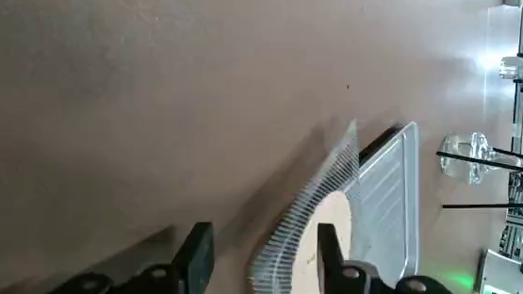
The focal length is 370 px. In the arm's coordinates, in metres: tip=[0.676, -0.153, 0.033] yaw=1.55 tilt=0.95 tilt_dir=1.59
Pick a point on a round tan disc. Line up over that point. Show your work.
Round tan disc: pixel (334, 211)
Where the gripper would land: (215, 224)
Gap right in the picture ≈ 0.092 m
Gap up in the picture ≈ -0.017 m (measured in the arm's xy plane; from this camera angle, the point appears above the landing spot)
Picture right, in the arm's axes = (cos(yaw), sin(yaw)) = (cos(1.55), sin(1.55)) = (0.021, 1.000)
Picture up, in the arm's axes = (-sin(yaw), cos(yaw)) = (-1.000, 0.021)
Move = gap right * picture right + gap up * picture up = 0.092 * (0.021, 1.000) + (-0.017) * (-1.000, 0.021) = (0.019, 0.092) m
New position = tip + move = (0.676, -0.153) + (0.019, 0.092) = (0.695, -0.061) m
Length of the move = sqrt(0.019^2 + 0.092^2) = 0.094 m
Already lined up (within 0.02 m)? 0.094 >= 0.02, so no
